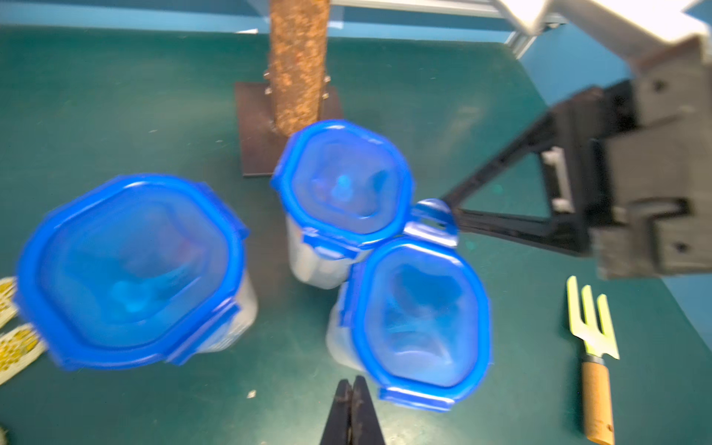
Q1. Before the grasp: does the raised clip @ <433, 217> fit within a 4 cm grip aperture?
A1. yes

